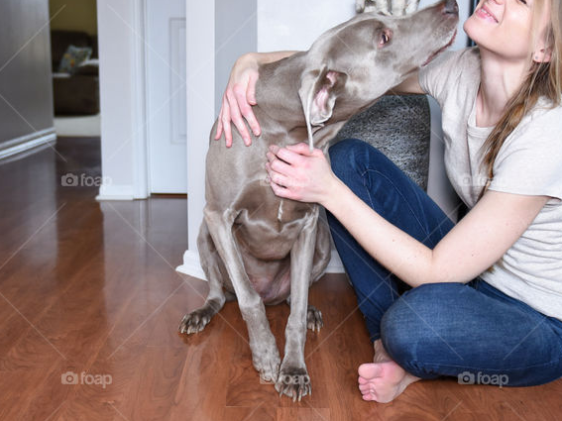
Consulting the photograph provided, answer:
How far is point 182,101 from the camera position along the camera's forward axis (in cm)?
400

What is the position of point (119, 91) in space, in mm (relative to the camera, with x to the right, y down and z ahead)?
(-969, -713, 3912)

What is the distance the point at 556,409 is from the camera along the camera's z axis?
5.31 ft

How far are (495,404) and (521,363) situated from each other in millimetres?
143

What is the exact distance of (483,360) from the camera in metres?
1.53

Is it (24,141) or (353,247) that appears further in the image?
(24,141)

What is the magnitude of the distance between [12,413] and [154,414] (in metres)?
0.33

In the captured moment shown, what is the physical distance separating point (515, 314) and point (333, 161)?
0.61 m

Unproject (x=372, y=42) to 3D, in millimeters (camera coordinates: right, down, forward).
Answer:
(216, -400, 1563)

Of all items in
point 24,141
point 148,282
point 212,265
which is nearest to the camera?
point 212,265

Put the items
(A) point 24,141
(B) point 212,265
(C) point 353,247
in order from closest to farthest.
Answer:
1. (C) point 353,247
2. (B) point 212,265
3. (A) point 24,141

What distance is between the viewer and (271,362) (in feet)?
5.68

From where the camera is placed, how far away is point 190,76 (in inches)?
96.0

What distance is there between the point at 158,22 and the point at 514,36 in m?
2.84

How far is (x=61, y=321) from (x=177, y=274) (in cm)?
59

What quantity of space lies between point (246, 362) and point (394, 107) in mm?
1084

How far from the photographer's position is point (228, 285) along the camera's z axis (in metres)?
2.21

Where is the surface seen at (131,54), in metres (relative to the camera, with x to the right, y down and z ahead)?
(-0.89, -0.92, 3.86)

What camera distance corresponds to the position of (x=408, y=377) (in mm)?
1663

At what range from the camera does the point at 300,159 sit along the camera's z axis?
1.60 meters

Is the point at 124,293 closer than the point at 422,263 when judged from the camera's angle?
No

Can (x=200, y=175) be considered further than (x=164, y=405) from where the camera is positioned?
Yes

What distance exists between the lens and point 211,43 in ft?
7.86
